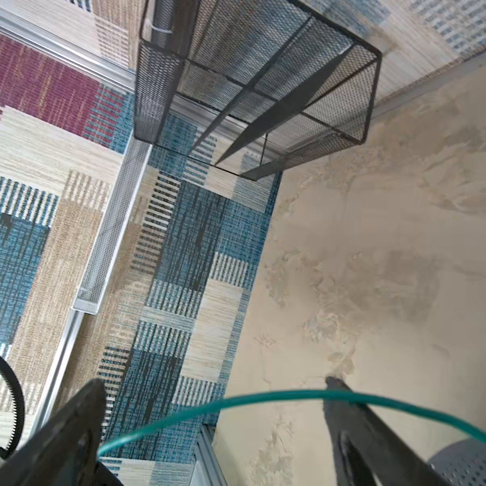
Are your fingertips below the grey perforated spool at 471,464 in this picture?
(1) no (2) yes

(1)

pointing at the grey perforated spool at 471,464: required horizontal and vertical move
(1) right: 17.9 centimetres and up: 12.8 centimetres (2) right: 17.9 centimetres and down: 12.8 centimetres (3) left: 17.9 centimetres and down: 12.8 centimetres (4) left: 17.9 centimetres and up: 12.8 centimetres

(2)

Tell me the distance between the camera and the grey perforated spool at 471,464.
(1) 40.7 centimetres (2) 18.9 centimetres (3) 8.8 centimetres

(2)

